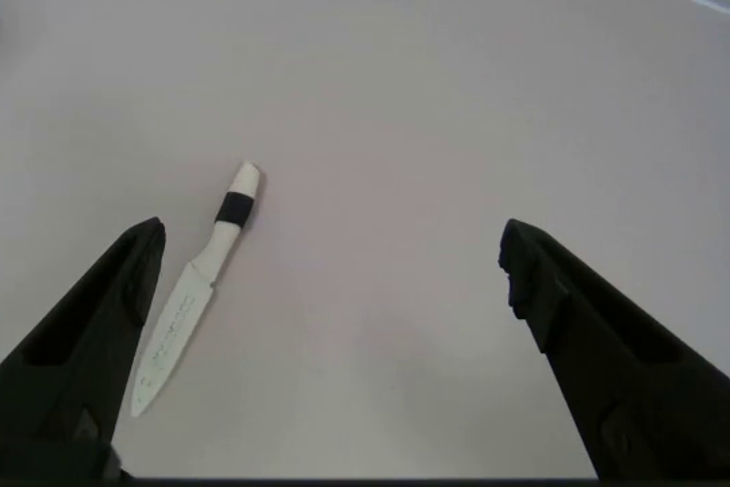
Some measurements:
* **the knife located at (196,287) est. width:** 27 millimeters
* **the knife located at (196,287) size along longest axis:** 194 millimeters
